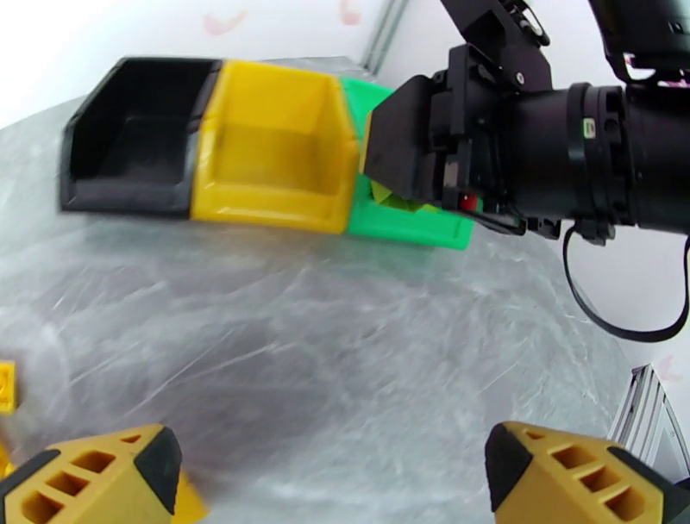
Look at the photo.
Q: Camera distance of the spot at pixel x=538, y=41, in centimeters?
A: Close to 13.4 centimeters.
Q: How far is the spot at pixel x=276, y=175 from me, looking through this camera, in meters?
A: It's roughly 0.338 meters from the lens.
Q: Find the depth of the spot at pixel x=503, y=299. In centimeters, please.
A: Somewhere near 34.0 centimeters.
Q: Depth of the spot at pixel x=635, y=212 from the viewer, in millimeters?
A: Depth: 92 millimeters.
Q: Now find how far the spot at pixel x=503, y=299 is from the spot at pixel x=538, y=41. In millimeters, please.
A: 262 millimeters or so.
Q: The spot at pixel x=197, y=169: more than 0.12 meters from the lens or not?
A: Yes
